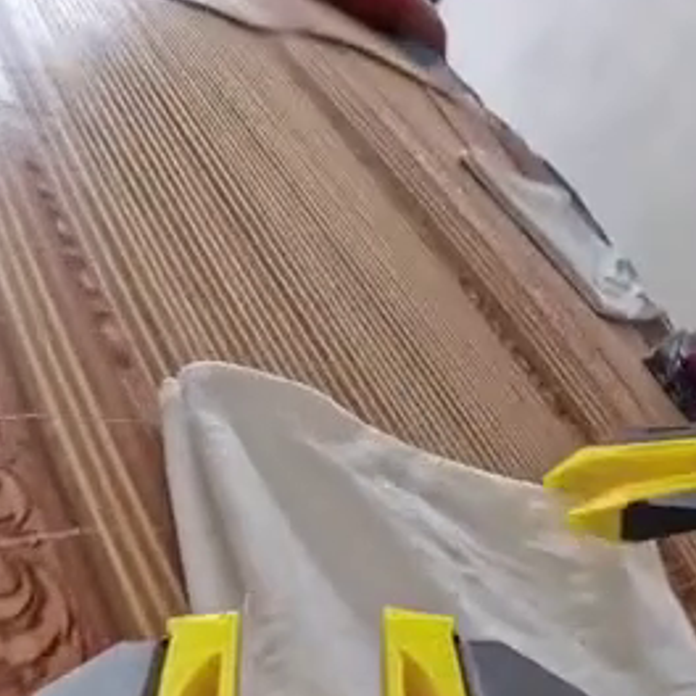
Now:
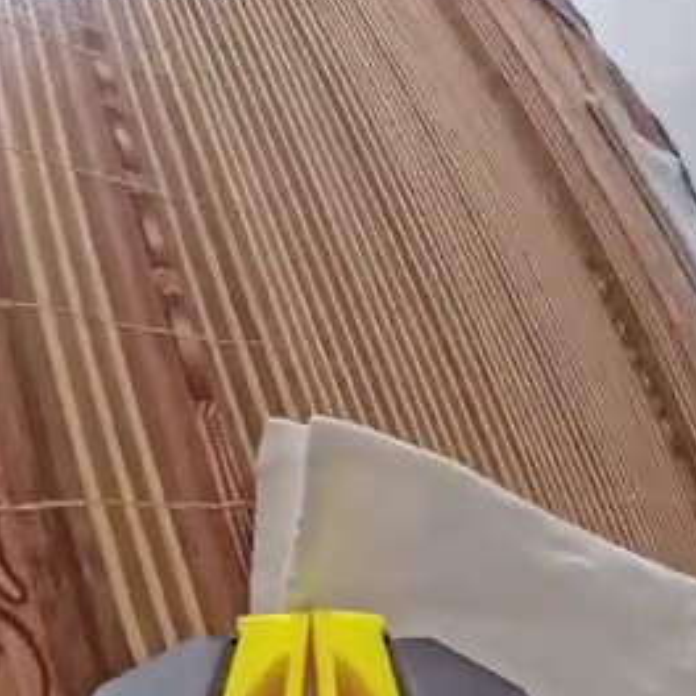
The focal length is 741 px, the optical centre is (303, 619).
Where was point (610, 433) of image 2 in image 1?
[482, 400]
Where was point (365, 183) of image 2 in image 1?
[246, 244]
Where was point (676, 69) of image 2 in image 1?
[580, 116]
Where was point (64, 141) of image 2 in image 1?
[26, 239]
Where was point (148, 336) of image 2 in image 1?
[92, 343]
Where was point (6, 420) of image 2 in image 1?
[8, 386]
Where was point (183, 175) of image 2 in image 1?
[107, 252]
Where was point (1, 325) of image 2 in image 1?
[0, 340]
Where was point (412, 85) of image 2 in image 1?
[287, 171]
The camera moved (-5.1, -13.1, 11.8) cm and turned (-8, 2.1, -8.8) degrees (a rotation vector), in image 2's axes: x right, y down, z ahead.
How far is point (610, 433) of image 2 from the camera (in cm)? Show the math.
Same point in image 1: (482, 400)
Lens distortion: too large to triangulate
Depth ≈ 52.7 cm
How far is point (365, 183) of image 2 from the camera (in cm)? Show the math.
Same point in image 1: (246, 244)
Lens distortion: too large to triangulate
Depth ≈ 41.0 cm
